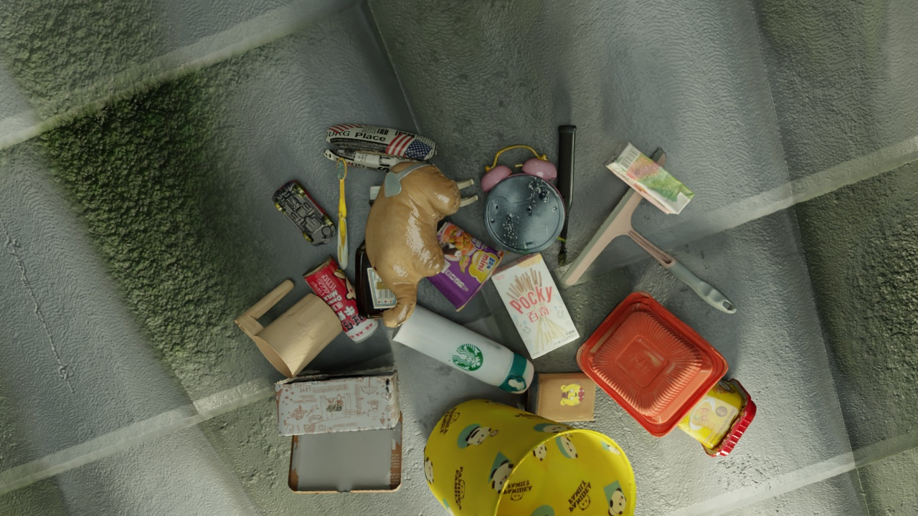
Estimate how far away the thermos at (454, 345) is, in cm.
102.5
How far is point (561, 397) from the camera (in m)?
1.060
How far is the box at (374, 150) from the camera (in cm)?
93.9
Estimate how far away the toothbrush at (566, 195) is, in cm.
98.8
